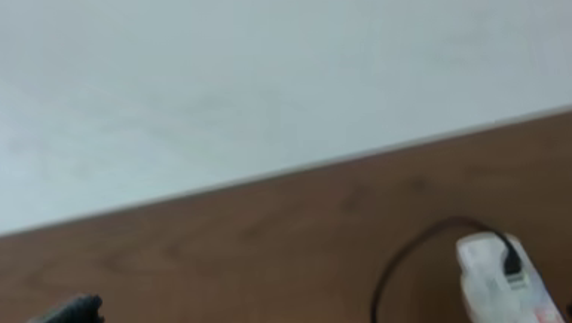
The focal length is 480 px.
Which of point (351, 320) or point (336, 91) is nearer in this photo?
point (351, 320)

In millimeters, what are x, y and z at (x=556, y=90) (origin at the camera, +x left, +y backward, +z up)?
(-378, -641, 99)

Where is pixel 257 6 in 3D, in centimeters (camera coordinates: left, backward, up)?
(3.2, -56.2, 18.0)

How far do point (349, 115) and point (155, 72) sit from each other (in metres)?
0.258

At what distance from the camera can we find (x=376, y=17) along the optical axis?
1.875ft

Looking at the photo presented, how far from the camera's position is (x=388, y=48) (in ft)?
1.958

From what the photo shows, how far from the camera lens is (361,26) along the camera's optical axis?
1.895 feet

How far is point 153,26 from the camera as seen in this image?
0.575m

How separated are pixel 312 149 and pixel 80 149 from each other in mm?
318

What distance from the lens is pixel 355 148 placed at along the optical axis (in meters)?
0.692

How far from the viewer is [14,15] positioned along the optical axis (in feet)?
1.854

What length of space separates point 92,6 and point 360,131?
368 mm

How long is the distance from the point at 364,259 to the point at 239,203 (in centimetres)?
21.1

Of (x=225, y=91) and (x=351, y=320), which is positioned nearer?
(x=351, y=320)

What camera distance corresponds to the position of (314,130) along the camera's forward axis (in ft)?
2.195

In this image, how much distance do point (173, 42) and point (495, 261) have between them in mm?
438

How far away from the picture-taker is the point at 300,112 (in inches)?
25.63

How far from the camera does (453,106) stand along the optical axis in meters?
0.653

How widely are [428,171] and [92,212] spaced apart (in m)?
0.499

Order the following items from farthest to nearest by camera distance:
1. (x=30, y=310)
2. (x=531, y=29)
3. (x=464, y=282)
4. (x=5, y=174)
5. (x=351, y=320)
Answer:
1. (x=5, y=174)
2. (x=30, y=310)
3. (x=531, y=29)
4. (x=351, y=320)
5. (x=464, y=282)

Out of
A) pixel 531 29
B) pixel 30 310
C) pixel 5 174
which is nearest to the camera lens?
pixel 531 29

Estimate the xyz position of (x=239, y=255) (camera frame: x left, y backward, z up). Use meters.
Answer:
(0.056, -0.616, -0.118)

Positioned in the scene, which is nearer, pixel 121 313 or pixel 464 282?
pixel 464 282
